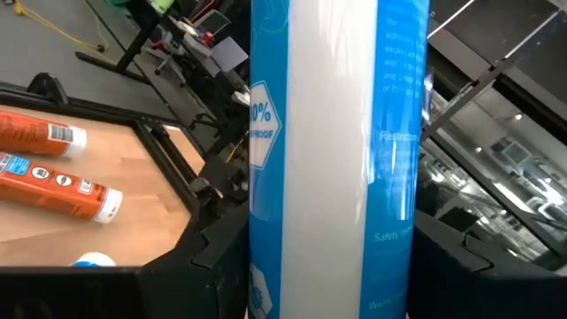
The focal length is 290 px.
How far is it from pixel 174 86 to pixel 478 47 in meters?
3.48

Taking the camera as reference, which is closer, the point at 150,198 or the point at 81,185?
the point at 81,185

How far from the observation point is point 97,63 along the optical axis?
272.3cm

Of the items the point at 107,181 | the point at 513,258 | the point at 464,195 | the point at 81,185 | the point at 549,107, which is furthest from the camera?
the point at 464,195

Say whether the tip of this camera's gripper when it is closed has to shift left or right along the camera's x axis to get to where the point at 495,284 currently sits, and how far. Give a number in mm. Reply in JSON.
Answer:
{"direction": "right", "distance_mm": 26}

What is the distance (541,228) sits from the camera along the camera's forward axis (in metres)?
2.77

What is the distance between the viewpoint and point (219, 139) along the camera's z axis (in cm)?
254.3

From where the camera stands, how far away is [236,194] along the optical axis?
0.31m

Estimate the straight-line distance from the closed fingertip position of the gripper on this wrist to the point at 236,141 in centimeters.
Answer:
262.4

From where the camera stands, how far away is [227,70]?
2733mm

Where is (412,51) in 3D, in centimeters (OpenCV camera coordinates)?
(2.9, -2.5, 6.5)

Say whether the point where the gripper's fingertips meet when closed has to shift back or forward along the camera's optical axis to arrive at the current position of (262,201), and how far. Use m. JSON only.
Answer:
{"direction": "back", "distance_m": 0.040}

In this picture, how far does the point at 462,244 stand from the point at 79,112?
0.65 m

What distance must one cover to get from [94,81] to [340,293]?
9.895 feet

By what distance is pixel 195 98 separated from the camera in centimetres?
393.7

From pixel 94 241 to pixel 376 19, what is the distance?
455 millimetres

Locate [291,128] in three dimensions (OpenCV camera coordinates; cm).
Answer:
(0.1, -0.8, 6.5)

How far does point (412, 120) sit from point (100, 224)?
471 mm

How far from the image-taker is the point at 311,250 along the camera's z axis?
6.5 centimetres

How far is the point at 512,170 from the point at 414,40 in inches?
144.89

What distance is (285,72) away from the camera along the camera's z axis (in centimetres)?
6.4

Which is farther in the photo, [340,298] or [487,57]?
[487,57]

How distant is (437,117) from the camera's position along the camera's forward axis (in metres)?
2.75

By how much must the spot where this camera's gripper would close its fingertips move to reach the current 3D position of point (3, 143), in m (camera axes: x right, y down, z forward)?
(-0.375, -0.044, 0.257)

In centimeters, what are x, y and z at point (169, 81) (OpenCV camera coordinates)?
(-156.0, -108.7, 382.6)

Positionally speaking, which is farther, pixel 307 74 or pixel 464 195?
pixel 464 195

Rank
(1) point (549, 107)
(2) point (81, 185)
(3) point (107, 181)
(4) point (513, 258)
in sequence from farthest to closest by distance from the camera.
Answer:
(1) point (549, 107) > (3) point (107, 181) > (2) point (81, 185) > (4) point (513, 258)
